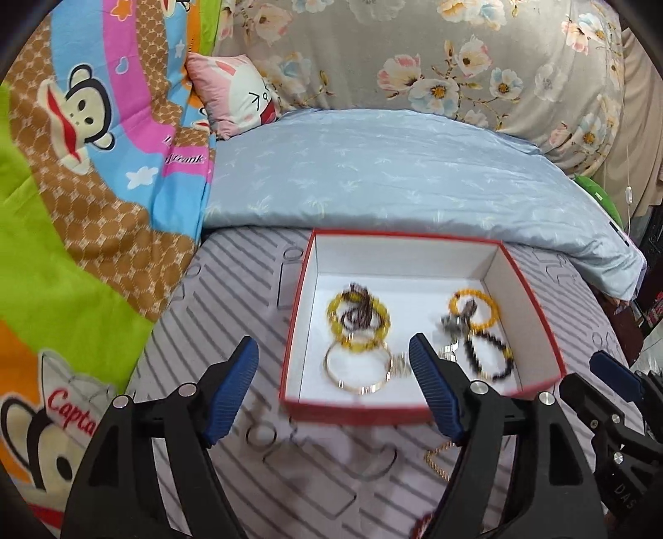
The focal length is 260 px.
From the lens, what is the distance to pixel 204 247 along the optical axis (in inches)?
13.85

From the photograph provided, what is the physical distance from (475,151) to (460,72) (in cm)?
41.1

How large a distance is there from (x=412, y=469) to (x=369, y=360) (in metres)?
0.11

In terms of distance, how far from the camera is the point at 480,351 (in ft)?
0.73

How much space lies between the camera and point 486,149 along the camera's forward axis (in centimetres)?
71.0

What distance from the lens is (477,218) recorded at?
0.35 metres

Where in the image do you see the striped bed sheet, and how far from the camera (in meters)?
(231,290), 0.289 meters

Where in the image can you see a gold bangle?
(358, 368)

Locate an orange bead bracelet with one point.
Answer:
(475,308)

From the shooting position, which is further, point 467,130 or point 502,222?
point 467,130

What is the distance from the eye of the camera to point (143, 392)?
0.18 meters

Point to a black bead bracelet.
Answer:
[488, 356]

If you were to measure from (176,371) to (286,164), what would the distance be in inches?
16.82

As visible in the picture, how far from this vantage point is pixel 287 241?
0.36 meters

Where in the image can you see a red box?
(535, 315)

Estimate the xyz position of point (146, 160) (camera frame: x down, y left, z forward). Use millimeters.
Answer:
(-200, 342, 345)

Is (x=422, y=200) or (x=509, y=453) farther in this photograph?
(x=422, y=200)

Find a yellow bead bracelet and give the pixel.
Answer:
[383, 332]

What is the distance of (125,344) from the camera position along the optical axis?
8.44 inches

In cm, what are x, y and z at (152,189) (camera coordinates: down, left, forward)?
(-13.1, 29.3, 32.7)

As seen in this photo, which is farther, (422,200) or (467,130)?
(467,130)

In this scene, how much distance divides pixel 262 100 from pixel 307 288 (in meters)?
0.86

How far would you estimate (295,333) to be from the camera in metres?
0.19
